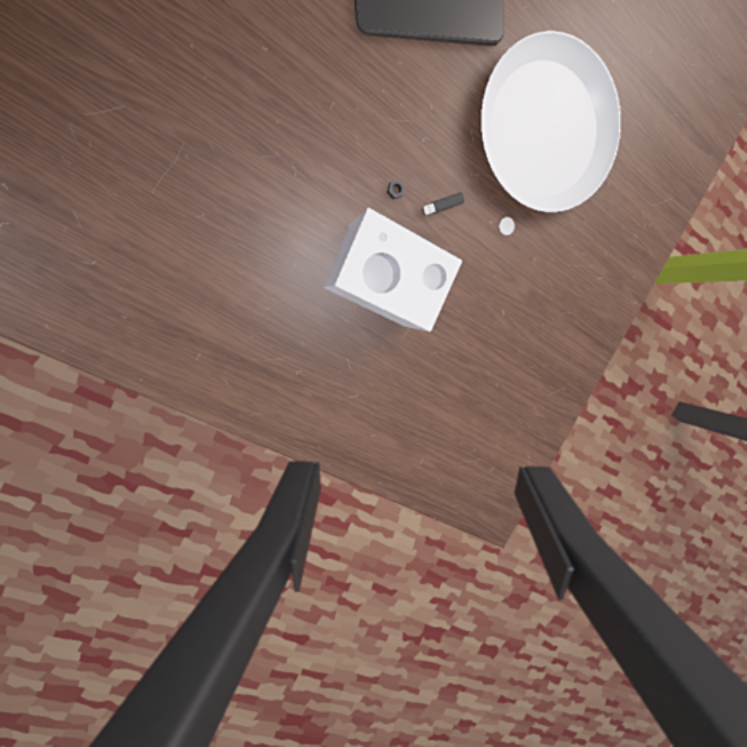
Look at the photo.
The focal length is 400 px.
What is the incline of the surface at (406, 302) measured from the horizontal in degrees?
About 0°.

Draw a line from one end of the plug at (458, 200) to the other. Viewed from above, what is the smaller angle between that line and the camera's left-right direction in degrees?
About 20°.

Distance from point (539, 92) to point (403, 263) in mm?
About 275 mm.

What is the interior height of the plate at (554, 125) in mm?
About 15 mm.

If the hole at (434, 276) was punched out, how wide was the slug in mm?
About 26 mm.

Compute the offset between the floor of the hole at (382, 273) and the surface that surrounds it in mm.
About 24 mm.

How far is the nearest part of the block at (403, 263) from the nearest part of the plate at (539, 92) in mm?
About 113 mm.

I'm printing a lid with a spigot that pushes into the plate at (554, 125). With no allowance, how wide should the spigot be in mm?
About 178 mm.

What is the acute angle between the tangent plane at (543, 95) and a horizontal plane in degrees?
About 0°.

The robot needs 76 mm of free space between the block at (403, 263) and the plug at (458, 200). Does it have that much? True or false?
False.

